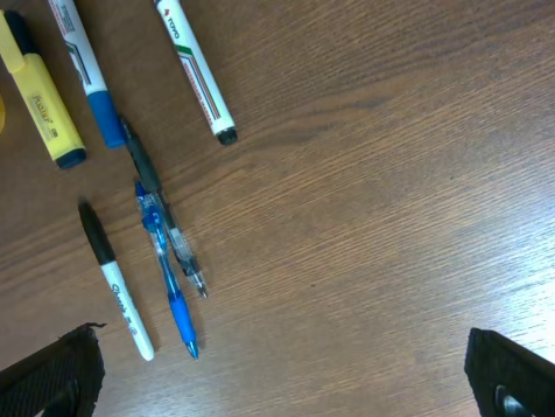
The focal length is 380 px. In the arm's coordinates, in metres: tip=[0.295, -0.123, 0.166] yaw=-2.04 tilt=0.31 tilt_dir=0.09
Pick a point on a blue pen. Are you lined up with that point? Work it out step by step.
Blue pen: at (153, 220)
Spot straight below the gripper: (332, 218)
Offset right in the image ~ -0.132 m
Offset up in the image ~ -0.005 m
Image right, in the arm's axes = (cos(yaw), sin(yaw)) = (cos(-2.04), sin(-2.04)) = (-0.452, -0.892)
Image up, in the arm's axes = (-sin(yaw), cos(yaw)) = (0.892, -0.452)
Move = offset right * image right + offset up * image up = -0.132 * (-0.452, -0.892) + (-0.005) * (0.892, -0.452) = (0.055, 0.120) m
Goal = tip + move = (0.295, -0.123) + (0.055, 0.120) = (0.350, -0.003) m
Length of the move = sqrt(0.055**2 + 0.120**2) = 0.132 m
Lined up (within 0.02 m)? 0.132 >= 0.02, so no
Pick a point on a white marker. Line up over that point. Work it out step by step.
White marker: at (90, 221)
Spot straight below the gripper: (332, 218)
Offset right in the image ~ -0.188 m
Offset up in the image ~ -0.009 m
Image right, in the arm's axes = (cos(yaw), sin(yaw)) = (cos(-2.04), sin(-2.04)) = (-0.452, -0.892)
Image up, in the arm's axes = (-sin(yaw), cos(yaw)) = (0.892, -0.452)
Move = offset right * image right + offset up * image up = -0.188 * (-0.452, -0.892) + (-0.009) * (0.892, -0.452) = (0.077, 0.172) m
Goal = tip + move = (0.295, -0.123) + (0.077, 0.172) = (0.372, 0.049) m
Length of the move = sqrt(0.077**2 + 0.172**2) = 0.188 m
Lined up to begin with (within 0.02 m)? 0.188 >= 0.02, so no
